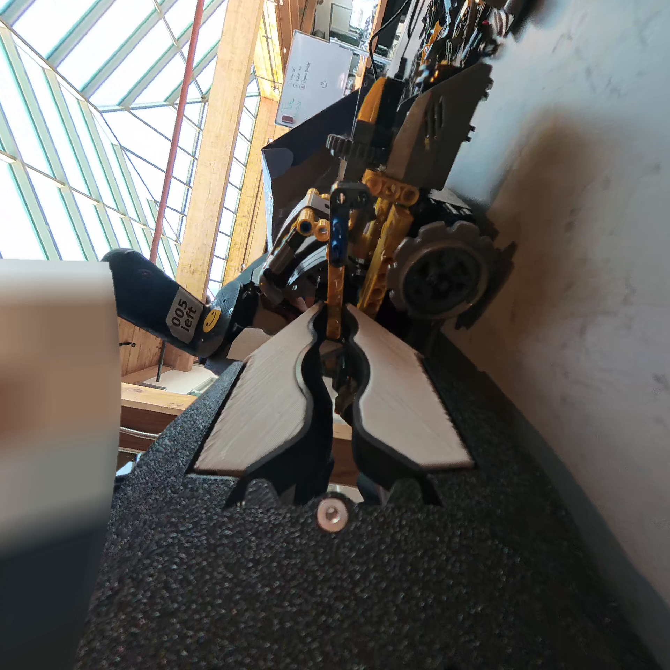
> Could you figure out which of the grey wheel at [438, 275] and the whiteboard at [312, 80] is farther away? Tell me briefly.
The whiteboard, I'd say.
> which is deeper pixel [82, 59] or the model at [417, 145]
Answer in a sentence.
Pixel [82, 59] is deeper.
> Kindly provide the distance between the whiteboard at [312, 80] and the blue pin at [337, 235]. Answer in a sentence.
That's roughly 3691 mm.
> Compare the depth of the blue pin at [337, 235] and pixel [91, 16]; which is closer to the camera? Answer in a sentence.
That's the blue pin at [337, 235].
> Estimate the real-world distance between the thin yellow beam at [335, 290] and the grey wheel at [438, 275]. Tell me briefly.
approx 44 mm
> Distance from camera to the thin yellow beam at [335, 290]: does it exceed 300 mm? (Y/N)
N
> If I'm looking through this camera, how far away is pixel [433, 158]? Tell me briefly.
Depth: 106 mm.
